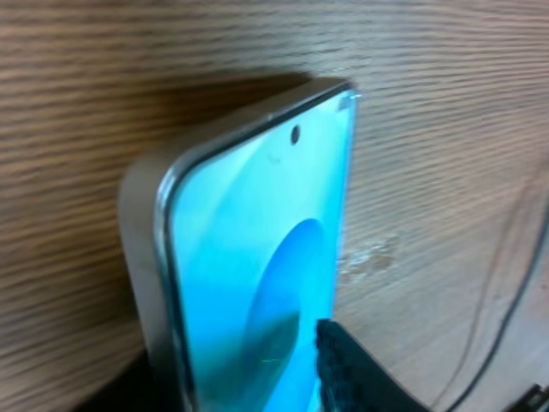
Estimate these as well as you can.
Prompt: With depth held fixed, what translation aligns the gripper with the phone at (230, 205)? (in cm) Tell me briefly.
Response: Move 0.5 centimeters to the left and 4.4 centimeters up to align with the phone at (230, 205).

